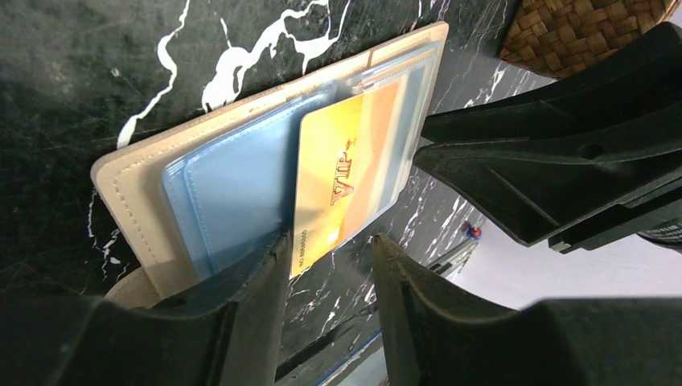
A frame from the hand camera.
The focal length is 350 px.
The gripper's remaining advance to be level with the woven basket at pixel 567,32 is 0.14 m.
For alignment with the woven basket at pixel 567,32, the direction of travel is right.
The lateral correction needed for the tan bifold card holder at pixel 129,169 is to the left.
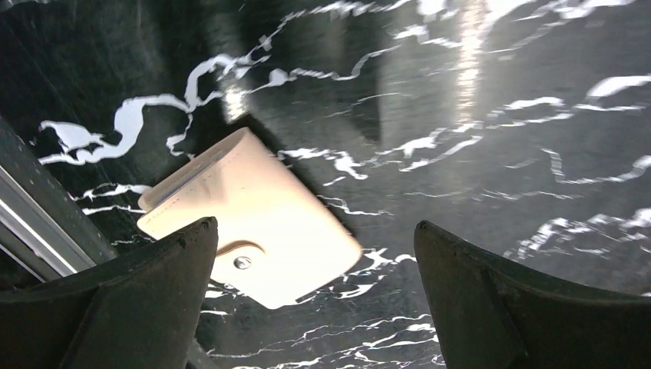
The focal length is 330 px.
The gripper's remaining advance to be level with the card holder at pixel 288,247 is 0.01 m.
For alignment with the card holder at pixel 288,247, the direction of travel is left.
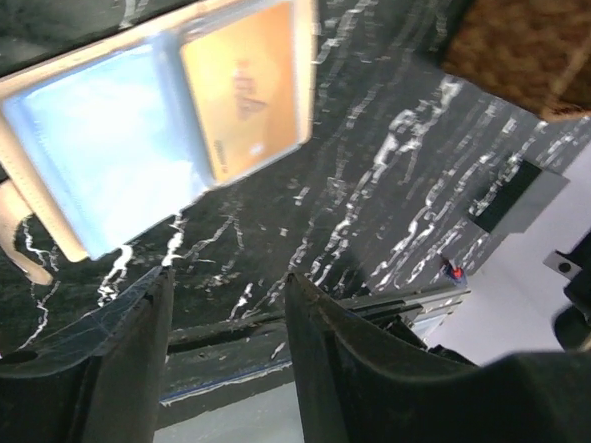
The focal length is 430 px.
The gripper's remaining advance to be level with the tan bifold card holder at pixel 142,120 is 0.08 m.
For alignment with the tan bifold card holder at pixel 142,120, the direction of travel is left.
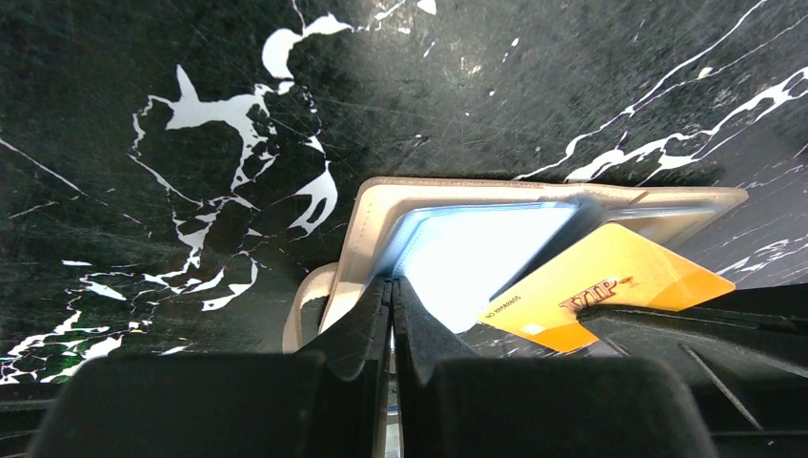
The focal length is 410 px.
For alignment with the golden-yellow credit card at pixel 616,269, the direction of travel is right.
